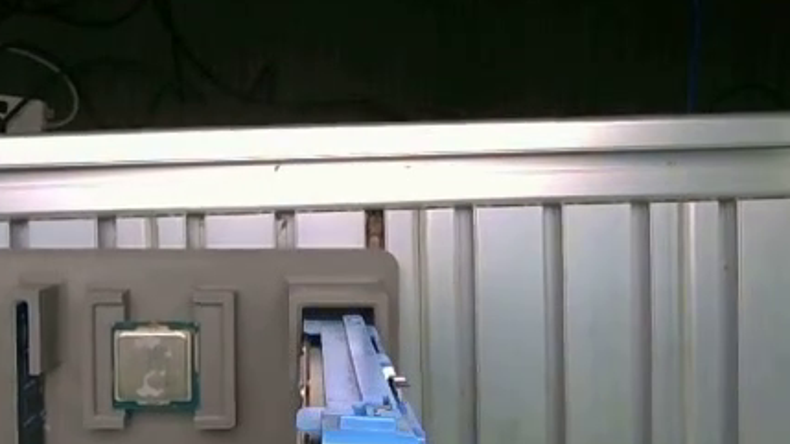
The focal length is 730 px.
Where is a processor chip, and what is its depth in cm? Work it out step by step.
Location: (153, 352)
Opposite edges: (154, 323), (154, 406)
Size in pixels = 406 - 323 = 83 px
True size ~ 3.5 cm
Distance from the camera = focal length * true size / size in pixels = 730 * 3.5 / 83 = 30.8 cm
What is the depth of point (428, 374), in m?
0.33
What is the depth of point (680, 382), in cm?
32.9
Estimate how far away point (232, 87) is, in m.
1.15
